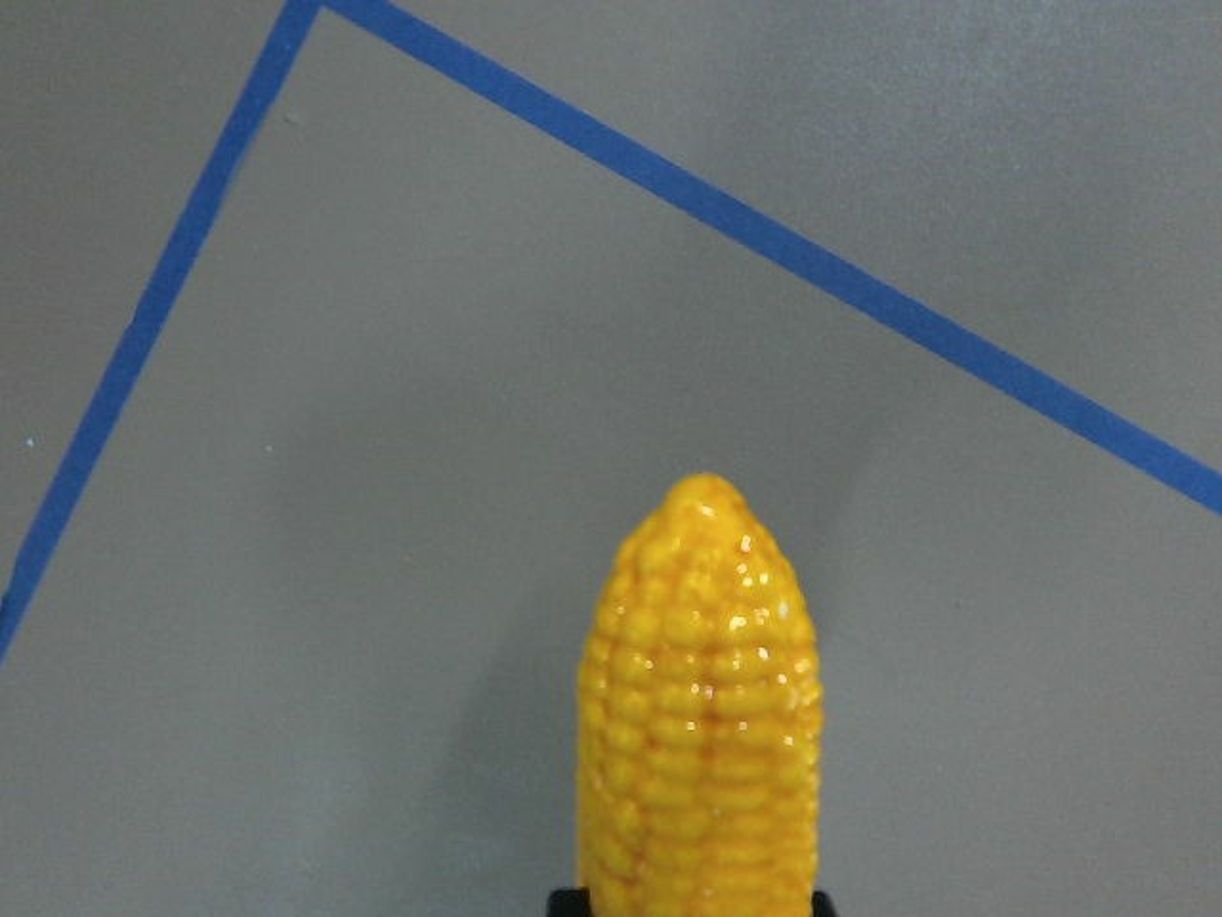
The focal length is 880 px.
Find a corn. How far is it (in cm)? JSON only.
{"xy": [697, 677], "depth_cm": 17.3}
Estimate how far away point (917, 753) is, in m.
0.27
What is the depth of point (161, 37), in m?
0.26
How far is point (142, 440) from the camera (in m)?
0.27
